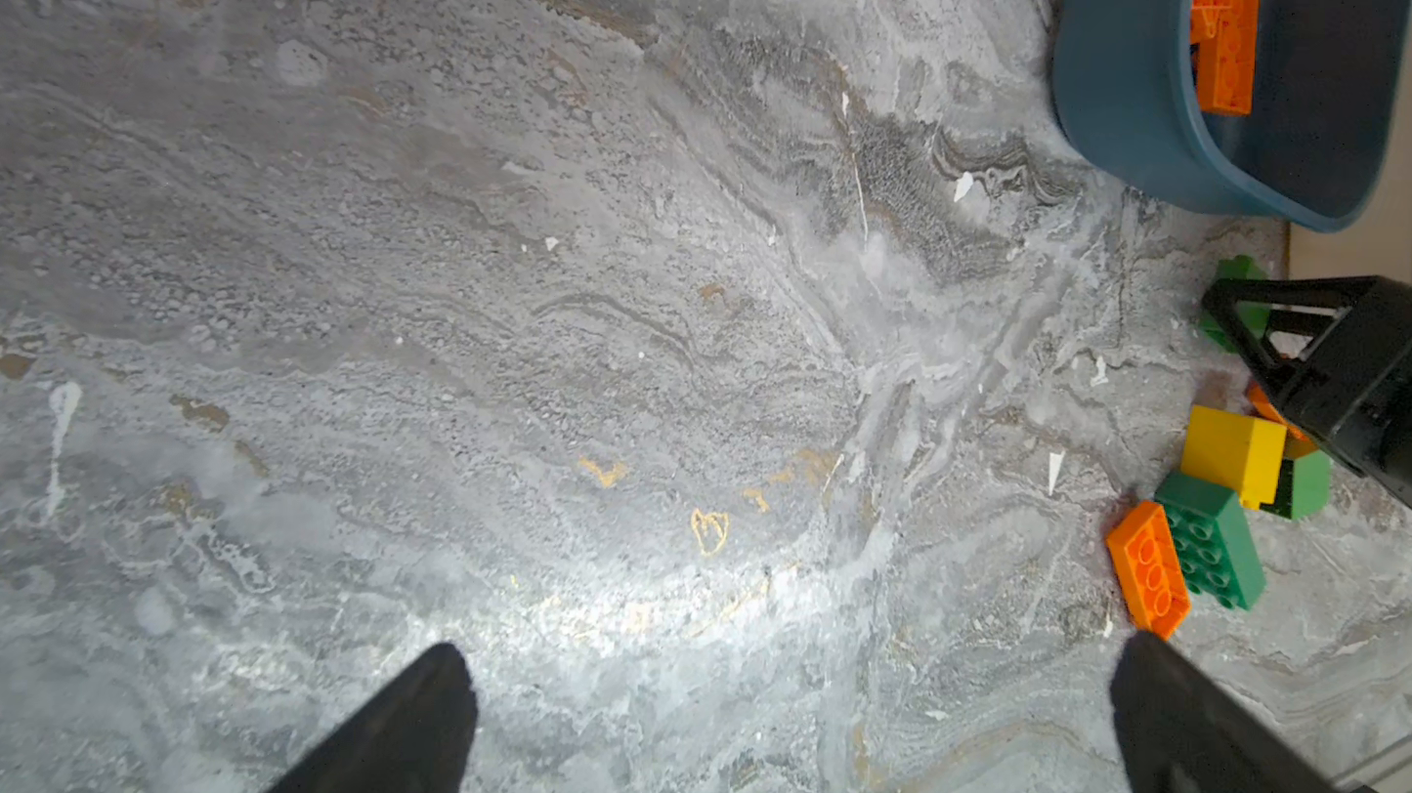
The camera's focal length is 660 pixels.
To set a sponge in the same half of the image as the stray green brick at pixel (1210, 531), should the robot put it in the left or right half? right
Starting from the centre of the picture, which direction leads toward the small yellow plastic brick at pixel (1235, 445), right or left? right
